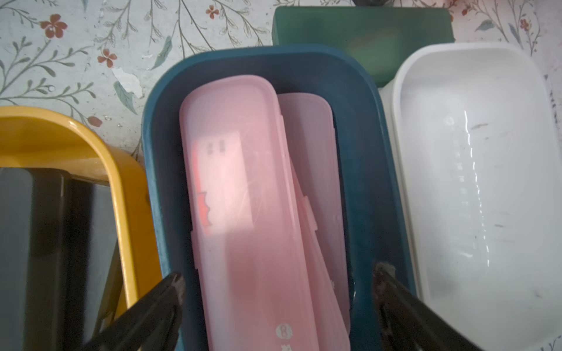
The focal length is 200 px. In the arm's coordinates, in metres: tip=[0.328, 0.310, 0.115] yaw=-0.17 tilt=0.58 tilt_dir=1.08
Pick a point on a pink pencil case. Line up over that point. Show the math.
Pink pencil case: at (246, 239)
Where the gripper would land: (268, 257)
Error right in the image ≈ -0.015 m
Error up in the image ≈ 0.011 m
Image right, in the arm's axes = (cos(yaw), sin(yaw)) = (cos(-0.17), sin(-0.17)) = (0.986, -0.169)
Image up, in the arm's axes = (-sin(yaw), cos(yaw)) = (0.169, 0.986)
Move = error right × image right + error up × image up = -0.015 × (0.986, -0.169) + 0.011 × (0.169, 0.986) = (-0.013, 0.013) m
Target = tip + move = (0.328, 0.310) + (-0.013, 0.013) = (0.315, 0.323) m
Length of the move = √((-0.013)² + 0.013²) = 0.018 m
Already lined up (within 0.02 m)? 0.018 < 0.02, so yes
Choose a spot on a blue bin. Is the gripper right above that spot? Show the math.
Blue bin: at (317, 70)
Where the gripper would land: (268, 257)
Error right in the image ≈ 0.038 m
Error up in the image ≈ 0.131 m
Image right, in the arm's axes = (cos(yaw), sin(yaw)) = (cos(-0.17), sin(-0.17)) = (0.986, -0.169)
Image up, in the arm's axes = (-sin(yaw), cos(yaw)) = (0.169, 0.986)
Move = error right × image right + error up × image up = 0.038 × (0.986, -0.169) + 0.131 × (0.169, 0.986) = (0.060, 0.123) m
Target = tip + move = (0.328, 0.310) + (0.060, 0.123) = (0.388, 0.433) m
Length of the move = √(0.060² + 0.123²) = 0.137 m
Lined up (within 0.02 m)? 0.137 ≥ 0.02, so no
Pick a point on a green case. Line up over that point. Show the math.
Green case: at (379, 34)
Where the gripper would land: (268, 257)
Error right in the image ≈ 0.123 m
Error up in the image ≈ 0.198 m
Image right, in the arm's axes = (cos(yaw), sin(yaw)) = (cos(-0.17), sin(-0.17)) = (0.986, -0.169)
Image up, in the arm's axes = (-sin(yaw), cos(yaw)) = (0.169, 0.986)
Move = error right × image right + error up × image up = 0.123 × (0.986, -0.169) + 0.198 × (0.169, 0.986) = (0.155, 0.174) m
Target = tip + move = (0.328, 0.310) + (0.155, 0.174) = (0.483, 0.484) m
Length of the move = √(0.155² + 0.174²) = 0.233 m
Already lined up (within 0.02 m)? 0.233 ≥ 0.02, so no
